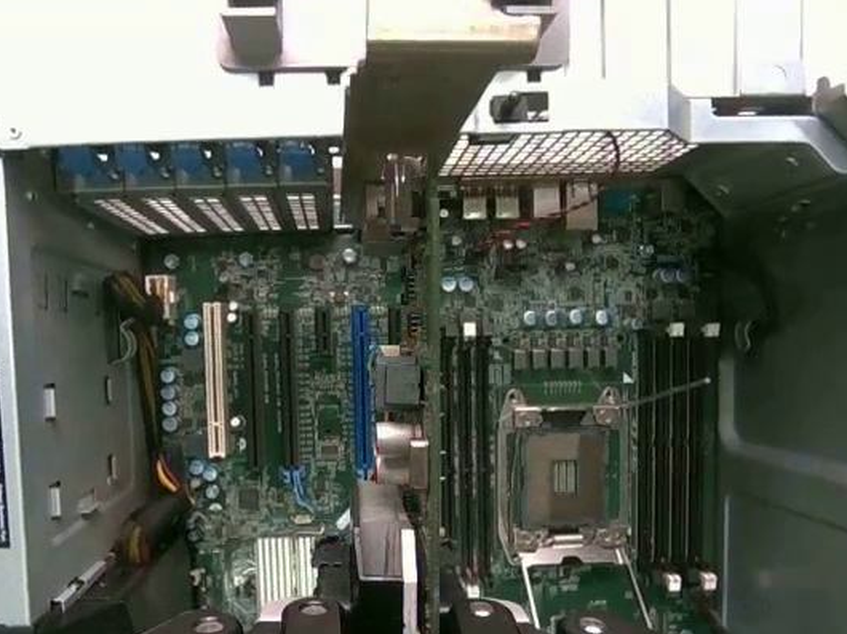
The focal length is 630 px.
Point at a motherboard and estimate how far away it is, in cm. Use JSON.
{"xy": [576, 361], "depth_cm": 35.7}
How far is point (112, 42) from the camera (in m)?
0.366
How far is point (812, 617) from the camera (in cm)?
29.7
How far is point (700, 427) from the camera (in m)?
0.362
